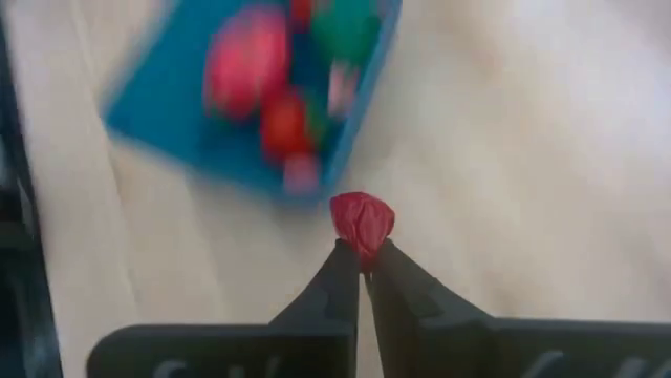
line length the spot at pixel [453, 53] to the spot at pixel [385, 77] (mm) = 50
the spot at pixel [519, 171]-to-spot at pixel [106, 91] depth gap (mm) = 43
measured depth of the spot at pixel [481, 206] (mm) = 204
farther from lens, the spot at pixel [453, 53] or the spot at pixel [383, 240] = spot at pixel [453, 53]
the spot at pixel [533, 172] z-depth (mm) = 207
